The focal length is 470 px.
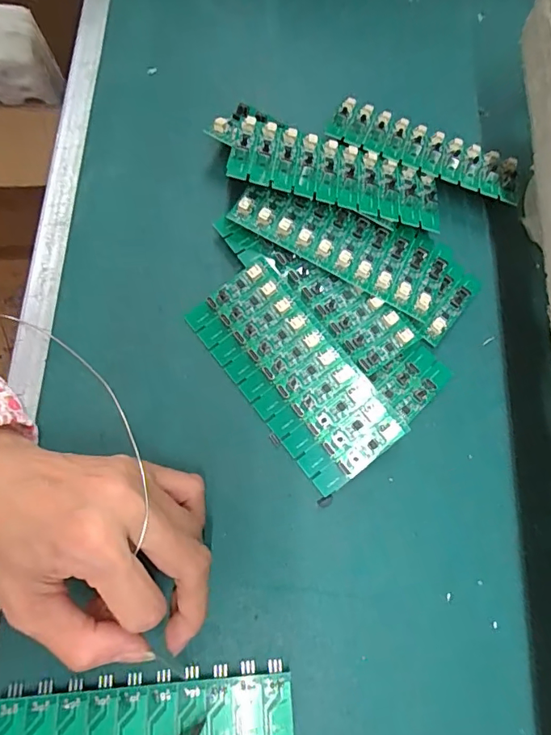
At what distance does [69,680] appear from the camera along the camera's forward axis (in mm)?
227

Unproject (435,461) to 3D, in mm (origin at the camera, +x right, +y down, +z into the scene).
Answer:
(96, 56, 280)

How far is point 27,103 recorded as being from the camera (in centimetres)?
70.3

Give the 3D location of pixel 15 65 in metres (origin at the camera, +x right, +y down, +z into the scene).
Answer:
(-0.352, -0.411, 0.634)

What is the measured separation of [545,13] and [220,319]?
26.1 cm

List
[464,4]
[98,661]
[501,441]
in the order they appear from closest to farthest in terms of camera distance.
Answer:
[98,661] < [501,441] < [464,4]

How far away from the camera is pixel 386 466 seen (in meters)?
0.275

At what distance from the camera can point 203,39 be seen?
38.1 centimetres

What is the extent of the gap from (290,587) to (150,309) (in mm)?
179

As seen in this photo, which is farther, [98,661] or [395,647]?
[395,647]

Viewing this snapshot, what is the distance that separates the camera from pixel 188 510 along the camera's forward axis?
24.1 centimetres

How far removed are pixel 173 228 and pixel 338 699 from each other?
0.291 meters

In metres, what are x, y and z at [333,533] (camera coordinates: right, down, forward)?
(0.032, 0.093, 0.262)

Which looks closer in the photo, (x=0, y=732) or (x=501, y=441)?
(x=0, y=732)

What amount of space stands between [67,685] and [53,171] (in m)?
0.302

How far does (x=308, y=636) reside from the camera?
0.800 feet

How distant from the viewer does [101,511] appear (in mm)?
192

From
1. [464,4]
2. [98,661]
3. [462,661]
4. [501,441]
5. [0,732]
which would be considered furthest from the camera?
[464,4]

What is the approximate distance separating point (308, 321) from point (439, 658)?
0.648ft

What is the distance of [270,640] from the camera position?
0.794 ft

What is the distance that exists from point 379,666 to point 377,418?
130 millimetres

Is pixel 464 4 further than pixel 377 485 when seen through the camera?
Yes

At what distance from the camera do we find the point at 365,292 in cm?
29.2
